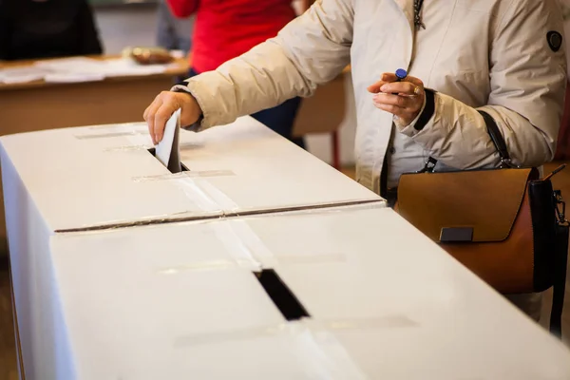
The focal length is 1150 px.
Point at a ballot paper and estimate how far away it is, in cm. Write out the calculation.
Location: (171, 144)
Opposite edges: (168, 169), (179, 108)
Apparent span = sqrt((179 - 168)^2 + (169 - 108)^2) = 62 px
Physical span: about 11.9 cm
Depth = focal length * physical span / apparent span = 1150 * 11.9 / 62 = 220.7 cm
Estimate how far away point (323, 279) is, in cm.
170.1
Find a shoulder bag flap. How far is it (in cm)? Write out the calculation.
Location: (464, 202)
Opposite edges: (395, 208), (522, 197)
Apparent span = sqrt((522 - 395)^2 + (208 - 197)^2) = 127 px
Physical span: about 24.1 cm
Depth = focal length * physical span / apparent span = 1150 * 24.1 / 127 = 218.2 cm
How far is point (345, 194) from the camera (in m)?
2.003
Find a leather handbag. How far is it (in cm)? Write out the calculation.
Location: (495, 222)
Opposite edges: (409, 173), (565, 270)
Apparent span = sqrt((565 - 409)^2 + (270 - 173)^2) = 184 px
Physical span: about 34.5 cm
Depth = focal length * physical span / apparent span = 1150 * 34.5 / 184 = 215.6 cm
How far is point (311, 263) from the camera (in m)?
1.749
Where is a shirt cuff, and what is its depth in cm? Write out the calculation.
Location: (421, 116)
Opposite edges: (406, 135), (434, 92)
Apparent span = sqrt((434 - 406)^2 + (135 - 92)^2) = 51 px
Physical span: about 9.6 cm
Depth = focal length * physical span / apparent span = 1150 * 9.6 / 51 = 216.5 cm
